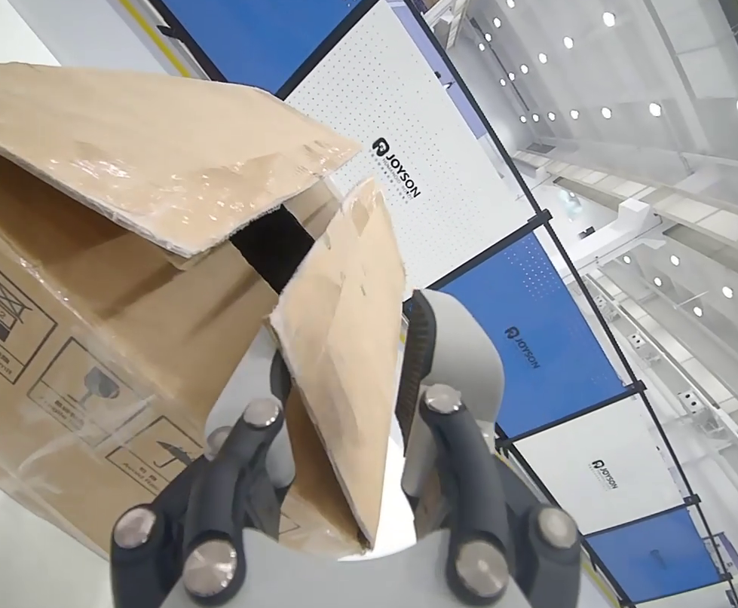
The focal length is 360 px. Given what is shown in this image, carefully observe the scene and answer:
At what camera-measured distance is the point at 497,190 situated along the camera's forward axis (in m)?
2.193

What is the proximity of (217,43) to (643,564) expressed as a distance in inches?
214.31

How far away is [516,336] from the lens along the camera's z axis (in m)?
2.564

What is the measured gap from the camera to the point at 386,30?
192.7 centimetres

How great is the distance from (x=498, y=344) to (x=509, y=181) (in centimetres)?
112.3

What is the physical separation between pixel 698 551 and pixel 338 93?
482.3 centimetres

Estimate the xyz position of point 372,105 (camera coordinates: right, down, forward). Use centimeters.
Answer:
(-0.1, -112.6, 209.6)

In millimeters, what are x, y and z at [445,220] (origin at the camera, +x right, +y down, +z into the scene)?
(461, -490, 2311)

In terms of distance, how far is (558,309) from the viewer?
8.001 feet

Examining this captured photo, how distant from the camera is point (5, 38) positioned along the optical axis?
340mm

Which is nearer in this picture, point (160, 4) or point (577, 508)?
point (160, 4)

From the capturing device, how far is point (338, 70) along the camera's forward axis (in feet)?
6.713

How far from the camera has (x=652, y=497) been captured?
2.943 meters

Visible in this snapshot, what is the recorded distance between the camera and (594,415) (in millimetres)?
2724

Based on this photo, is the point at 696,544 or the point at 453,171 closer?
the point at 453,171

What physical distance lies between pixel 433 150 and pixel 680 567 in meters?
4.381

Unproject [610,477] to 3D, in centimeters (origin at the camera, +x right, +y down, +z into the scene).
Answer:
(194.9, 143.6, 292.9)

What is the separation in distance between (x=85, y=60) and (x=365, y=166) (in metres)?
1.417

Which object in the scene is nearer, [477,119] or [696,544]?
[477,119]

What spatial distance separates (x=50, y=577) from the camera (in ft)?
0.598

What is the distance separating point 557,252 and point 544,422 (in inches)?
53.49
